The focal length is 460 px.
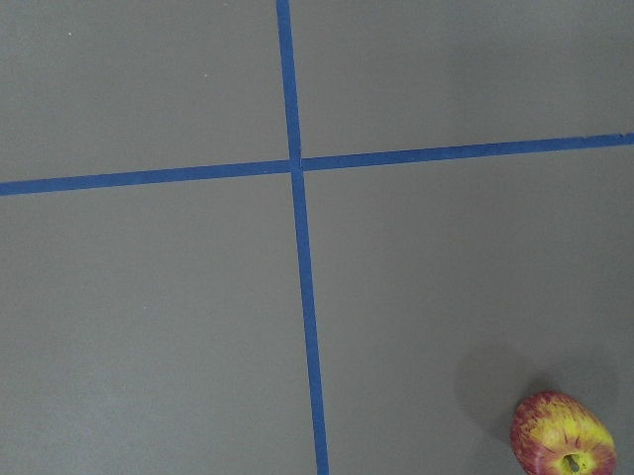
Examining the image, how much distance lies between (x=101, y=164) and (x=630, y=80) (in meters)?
0.420

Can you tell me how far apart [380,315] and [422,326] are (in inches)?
1.41

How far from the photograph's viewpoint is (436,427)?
15.29 inches

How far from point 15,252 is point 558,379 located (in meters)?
0.452

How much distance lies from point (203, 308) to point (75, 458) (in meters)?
0.164

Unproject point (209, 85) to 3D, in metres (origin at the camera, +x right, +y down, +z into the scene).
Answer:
(-0.082, -0.117, 0.349)

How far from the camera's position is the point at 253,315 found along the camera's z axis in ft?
1.214

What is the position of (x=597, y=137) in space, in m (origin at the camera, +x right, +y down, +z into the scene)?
(0.225, -0.083, 0.369)

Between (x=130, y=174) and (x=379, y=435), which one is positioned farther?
(x=379, y=435)

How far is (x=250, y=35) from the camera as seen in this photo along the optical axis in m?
0.347

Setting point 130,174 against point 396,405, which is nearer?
point 130,174

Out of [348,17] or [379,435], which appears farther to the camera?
[379,435]

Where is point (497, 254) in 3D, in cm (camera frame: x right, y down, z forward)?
(14.7, 1.2, 37.5)

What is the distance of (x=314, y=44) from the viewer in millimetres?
350

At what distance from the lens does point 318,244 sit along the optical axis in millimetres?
367

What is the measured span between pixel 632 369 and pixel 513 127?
23.2 centimetres

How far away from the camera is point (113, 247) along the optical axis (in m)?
0.358

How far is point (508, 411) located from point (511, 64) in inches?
11.19

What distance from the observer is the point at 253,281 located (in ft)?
1.204

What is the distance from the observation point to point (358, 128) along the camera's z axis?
35.9cm

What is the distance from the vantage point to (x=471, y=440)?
39.1 centimetres
